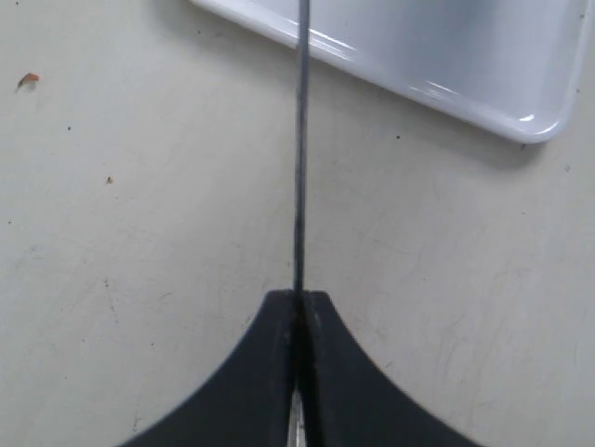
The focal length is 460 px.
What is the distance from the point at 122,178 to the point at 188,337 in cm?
9.1

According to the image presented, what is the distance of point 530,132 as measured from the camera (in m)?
0.286

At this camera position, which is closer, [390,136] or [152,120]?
[152,120]

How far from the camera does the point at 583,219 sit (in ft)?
0.956

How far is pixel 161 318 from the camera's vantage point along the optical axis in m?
0.240

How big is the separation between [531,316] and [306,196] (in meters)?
0.153

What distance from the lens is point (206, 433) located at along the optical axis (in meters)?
0.060

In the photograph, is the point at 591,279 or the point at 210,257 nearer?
the point at 210,257

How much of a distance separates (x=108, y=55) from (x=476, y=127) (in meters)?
0.221

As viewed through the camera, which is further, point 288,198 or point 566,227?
point 566,227

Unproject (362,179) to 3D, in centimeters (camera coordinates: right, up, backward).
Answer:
(3.9, 1.4, -26.9)

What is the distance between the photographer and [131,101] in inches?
9.92

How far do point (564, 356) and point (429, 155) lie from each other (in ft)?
0.475

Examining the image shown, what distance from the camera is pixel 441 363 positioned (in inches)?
10.37

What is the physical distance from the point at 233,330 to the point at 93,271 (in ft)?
0.258

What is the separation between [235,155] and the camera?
25.8 cm

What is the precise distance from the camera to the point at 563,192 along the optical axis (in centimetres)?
29.1

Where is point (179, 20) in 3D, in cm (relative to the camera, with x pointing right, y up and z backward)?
(-6.6, 10.3, -26.2)

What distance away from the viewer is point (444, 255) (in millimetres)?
272

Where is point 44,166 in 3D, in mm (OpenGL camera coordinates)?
(-131, 19, -240)

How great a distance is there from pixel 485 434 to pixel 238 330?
0.503 ft
